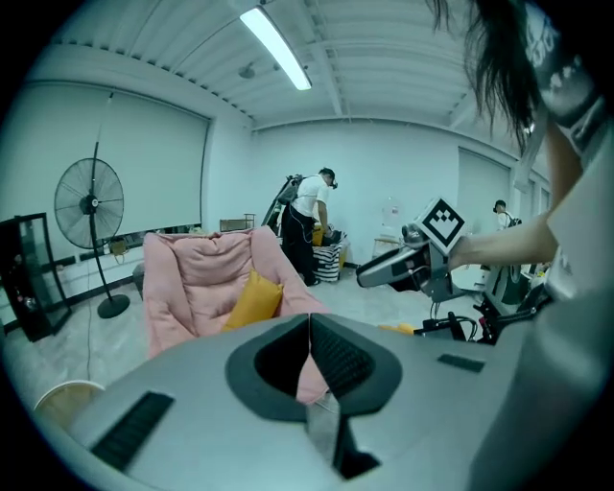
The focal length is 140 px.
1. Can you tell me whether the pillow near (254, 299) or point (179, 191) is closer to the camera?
Of point (179, 191) and the pillow near (254, 299), the one nearer the lens is the pillow near (254, 299).
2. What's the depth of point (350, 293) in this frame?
From the viewpoint of this photo, point (350, 293) is 5.7 ft away.
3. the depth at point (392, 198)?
The range from the camera to point (392, 198) is 6.7 ft.
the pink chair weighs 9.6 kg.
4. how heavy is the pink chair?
the pink chair weighs 9.6 kg.
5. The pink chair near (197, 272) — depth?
The estimated depth of the pink chair near (197, 272) from the camera is 1.7 ft.
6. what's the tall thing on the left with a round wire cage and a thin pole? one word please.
fan
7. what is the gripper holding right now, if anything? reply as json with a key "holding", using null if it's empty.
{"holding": null}
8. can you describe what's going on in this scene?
it's a bright room with pale walls and a long ceiling light, seen from a gripper's camera. there's soft seating and a few household things around, and some people are busy in the background. someone with long dark hair is close by on the right, with an arm stretched out near a handheld device that has a black and white square marker on it.
